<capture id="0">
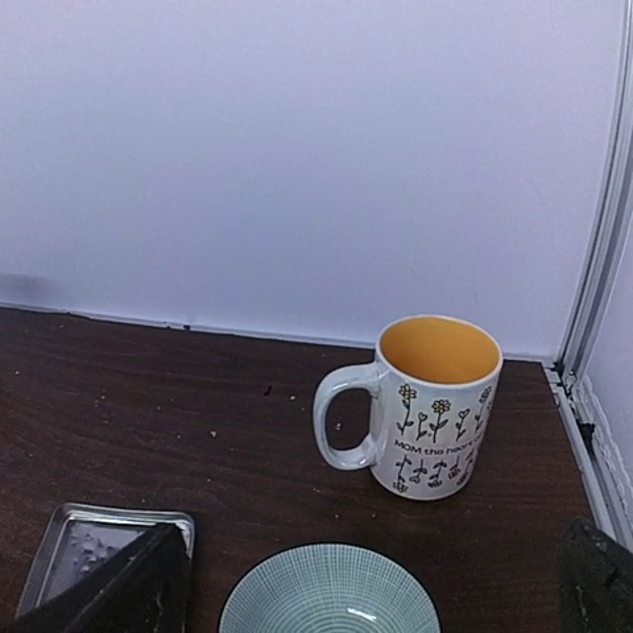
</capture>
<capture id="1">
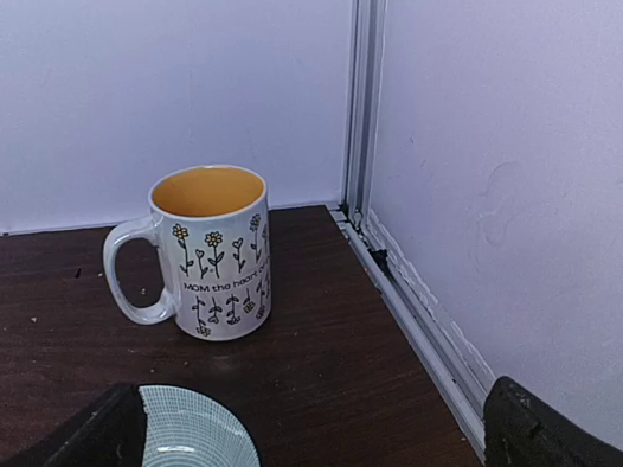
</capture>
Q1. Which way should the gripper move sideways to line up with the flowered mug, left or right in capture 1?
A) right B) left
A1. B

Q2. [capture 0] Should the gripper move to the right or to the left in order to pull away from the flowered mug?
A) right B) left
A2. B

